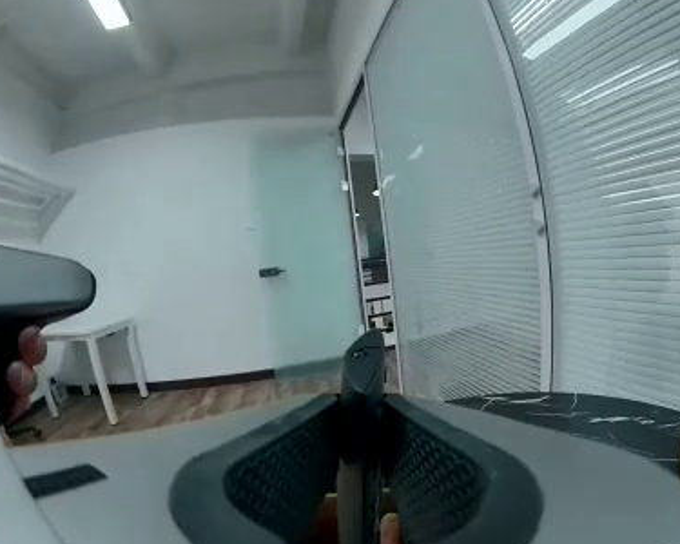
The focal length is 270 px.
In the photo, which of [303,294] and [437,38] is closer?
[437,38]

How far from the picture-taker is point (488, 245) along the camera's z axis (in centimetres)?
81.6

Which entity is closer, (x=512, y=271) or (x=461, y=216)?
(x=512, y=271)

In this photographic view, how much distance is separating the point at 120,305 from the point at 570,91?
11.104ft

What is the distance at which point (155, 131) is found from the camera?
92.07 inches

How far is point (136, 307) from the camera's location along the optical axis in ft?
7.777

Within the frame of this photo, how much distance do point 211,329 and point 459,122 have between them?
2.571m

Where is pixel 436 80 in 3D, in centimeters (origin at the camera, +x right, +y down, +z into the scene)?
(37.3, -77.1, 91.3)

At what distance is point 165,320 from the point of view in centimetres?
242.1

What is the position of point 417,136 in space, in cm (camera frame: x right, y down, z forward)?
(35.0, -62.1, 113.6)

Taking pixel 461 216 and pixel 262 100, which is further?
pixel 262 100

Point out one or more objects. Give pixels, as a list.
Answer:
- remote control (354,497)

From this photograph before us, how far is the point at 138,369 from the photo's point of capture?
233.8cm

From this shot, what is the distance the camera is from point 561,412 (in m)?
0.415

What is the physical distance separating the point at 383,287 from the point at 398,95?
2163 mm

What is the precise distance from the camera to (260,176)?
8.212 feet

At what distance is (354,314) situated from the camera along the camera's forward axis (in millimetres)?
2697

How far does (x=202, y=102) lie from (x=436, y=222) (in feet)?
9.018
